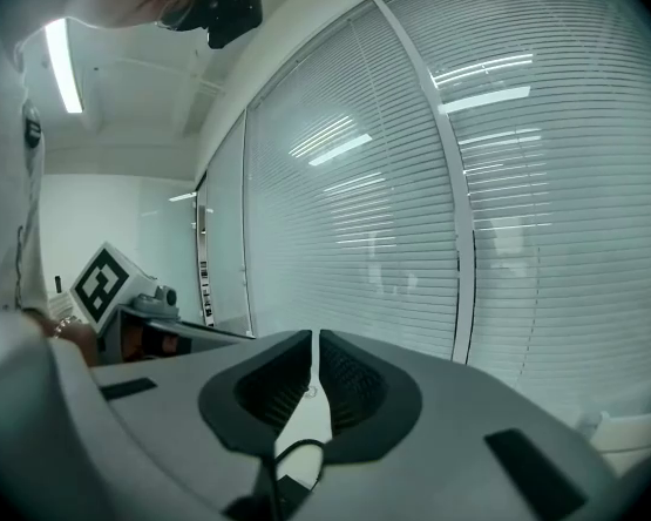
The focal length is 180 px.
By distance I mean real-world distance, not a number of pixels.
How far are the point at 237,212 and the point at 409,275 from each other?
114.3cm

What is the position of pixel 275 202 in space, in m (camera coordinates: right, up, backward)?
(-0.249, 0.285, -0.824)

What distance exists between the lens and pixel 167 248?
7.136ft

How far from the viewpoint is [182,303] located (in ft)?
7.519

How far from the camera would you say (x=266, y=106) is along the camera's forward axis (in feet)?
2.835

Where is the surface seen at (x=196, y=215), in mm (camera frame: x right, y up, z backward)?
(-2168, 733, -2517)

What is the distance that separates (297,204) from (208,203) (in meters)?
1.627

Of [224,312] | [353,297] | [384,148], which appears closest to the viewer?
[384,148]

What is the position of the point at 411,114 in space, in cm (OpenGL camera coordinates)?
(24.8, 41.1, -38.3)

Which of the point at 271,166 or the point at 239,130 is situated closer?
the point at 271,166

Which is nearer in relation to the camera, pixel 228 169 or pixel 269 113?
pixel 269 113

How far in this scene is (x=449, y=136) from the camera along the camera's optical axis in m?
0.320

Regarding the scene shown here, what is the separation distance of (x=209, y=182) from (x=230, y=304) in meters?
1.423

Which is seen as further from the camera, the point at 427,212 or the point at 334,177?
the point at 334,177

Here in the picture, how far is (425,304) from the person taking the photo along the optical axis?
1.404 ft

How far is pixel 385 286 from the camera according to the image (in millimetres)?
501

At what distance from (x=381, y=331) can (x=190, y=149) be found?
12.936 feet

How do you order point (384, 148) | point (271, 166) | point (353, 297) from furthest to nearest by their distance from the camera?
point (271, 166)
point (353, 297)
point (384, 148)

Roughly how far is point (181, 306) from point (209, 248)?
142.9 cm

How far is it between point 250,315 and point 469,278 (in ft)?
3.754

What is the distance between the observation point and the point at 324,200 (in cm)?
62.1

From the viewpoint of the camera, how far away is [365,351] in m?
0.081

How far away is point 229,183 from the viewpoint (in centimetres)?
125.3
